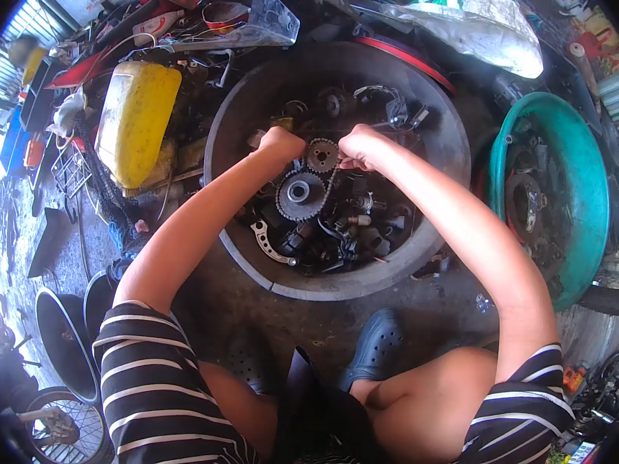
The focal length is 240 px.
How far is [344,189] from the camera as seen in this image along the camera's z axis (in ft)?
1.366

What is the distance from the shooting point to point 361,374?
16.69 inches

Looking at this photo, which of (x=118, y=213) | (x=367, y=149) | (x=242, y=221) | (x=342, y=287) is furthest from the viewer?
(x=118, y=213)

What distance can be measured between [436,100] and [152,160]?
1.979 feet

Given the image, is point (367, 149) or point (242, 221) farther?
point (242, 221)

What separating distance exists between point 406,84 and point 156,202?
2.169ft

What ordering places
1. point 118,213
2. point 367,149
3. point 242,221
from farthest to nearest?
1. point 118,213
2. point 242,221
3. point 367,149

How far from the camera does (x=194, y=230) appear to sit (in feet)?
0.670

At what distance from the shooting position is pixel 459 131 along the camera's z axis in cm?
33.4

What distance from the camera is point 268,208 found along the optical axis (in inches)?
16.35

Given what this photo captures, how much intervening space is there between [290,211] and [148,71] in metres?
0.389

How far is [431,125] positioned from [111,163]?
2.195 ft

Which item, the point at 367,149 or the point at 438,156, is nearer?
the point at 367,149

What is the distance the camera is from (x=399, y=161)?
9.27 inches

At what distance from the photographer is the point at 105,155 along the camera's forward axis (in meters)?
0.344

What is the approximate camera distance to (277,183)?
402 mm

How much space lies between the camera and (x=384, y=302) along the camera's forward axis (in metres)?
0.527

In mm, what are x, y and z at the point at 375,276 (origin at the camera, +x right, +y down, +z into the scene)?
(103, 70, 357)

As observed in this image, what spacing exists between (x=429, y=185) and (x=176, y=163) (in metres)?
0.543

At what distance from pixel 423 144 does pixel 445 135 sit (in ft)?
0.258

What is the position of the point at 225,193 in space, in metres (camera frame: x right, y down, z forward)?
(-0.087, -0.040, 0.234)

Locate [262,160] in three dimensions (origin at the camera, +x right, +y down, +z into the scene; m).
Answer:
(-0.055, -0.083, 0.266)
